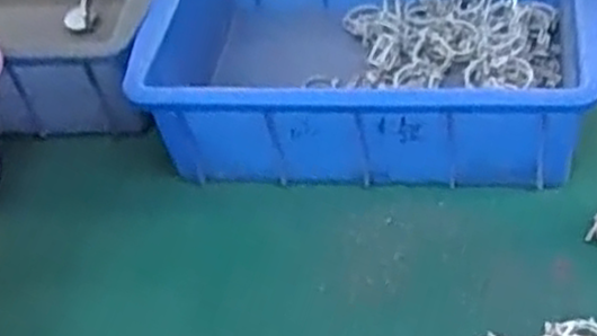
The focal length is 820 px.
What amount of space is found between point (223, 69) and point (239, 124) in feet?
0.385

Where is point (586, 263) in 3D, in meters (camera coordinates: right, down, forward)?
(0.144, 0.047, 0.395)

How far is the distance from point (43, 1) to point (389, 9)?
25.7 cm

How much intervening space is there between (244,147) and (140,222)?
0.237 feet

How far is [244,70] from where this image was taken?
21.58 inches

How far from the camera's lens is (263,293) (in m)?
0.412

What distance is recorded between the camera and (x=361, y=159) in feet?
1.450

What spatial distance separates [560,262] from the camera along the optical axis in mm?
399

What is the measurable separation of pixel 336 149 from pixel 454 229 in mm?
76

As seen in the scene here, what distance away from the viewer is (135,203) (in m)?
0.472

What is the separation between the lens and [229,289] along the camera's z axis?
0.417 metres

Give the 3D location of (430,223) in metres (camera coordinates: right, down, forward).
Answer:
(0.070, 0.030, 0.429)

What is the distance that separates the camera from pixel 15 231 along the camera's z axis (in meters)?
0.471

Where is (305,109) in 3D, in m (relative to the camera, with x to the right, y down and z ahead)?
(0.004, -0.029, 0.422)

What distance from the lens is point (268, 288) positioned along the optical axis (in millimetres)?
414

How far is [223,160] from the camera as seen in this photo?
1.511ft
